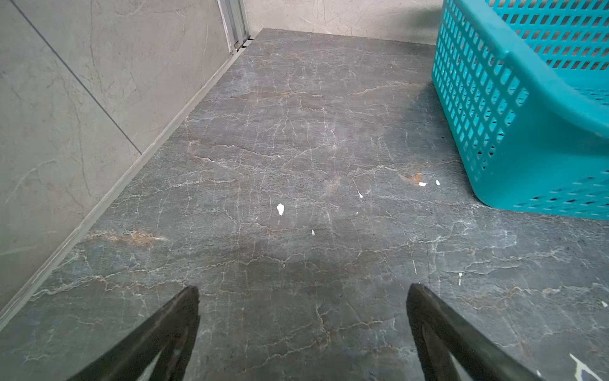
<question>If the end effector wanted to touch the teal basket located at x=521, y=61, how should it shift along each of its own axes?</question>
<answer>10.9 cm right, then 9.1 cm up, then 5.8 cm forward</answer>
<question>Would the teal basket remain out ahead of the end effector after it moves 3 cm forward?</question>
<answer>yes</answer>
